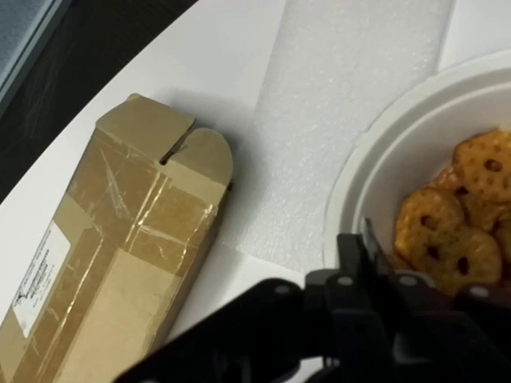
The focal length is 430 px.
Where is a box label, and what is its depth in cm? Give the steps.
Position in the image: (53, 248)
Edges: (18, 322), (61, 231)
Apparent span = √((61 - 18)² + (322 - 231)²) = 101 px
Real span ≈ 7.7 cm
Distance = focal length × real span / apparent span = 430 × 7.7 / 101 = 32.8 cm
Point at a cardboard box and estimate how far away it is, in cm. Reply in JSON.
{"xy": [129, 236], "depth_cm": 25.8}
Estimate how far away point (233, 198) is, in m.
0.299
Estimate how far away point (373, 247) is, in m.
0.151
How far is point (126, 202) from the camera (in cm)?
27.0
